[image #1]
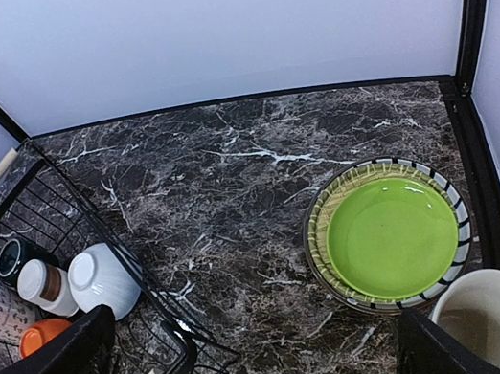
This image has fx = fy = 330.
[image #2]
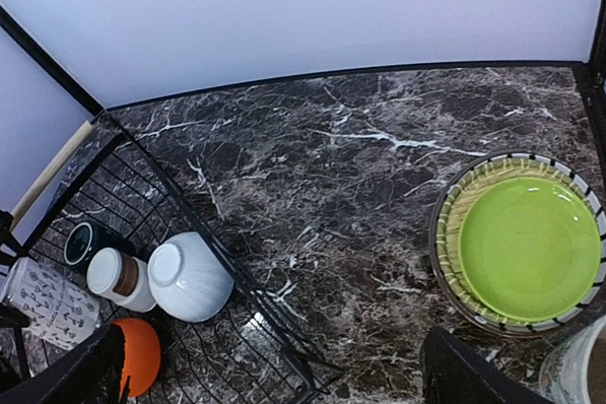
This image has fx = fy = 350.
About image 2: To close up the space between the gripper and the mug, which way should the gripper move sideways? left
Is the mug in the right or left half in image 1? right
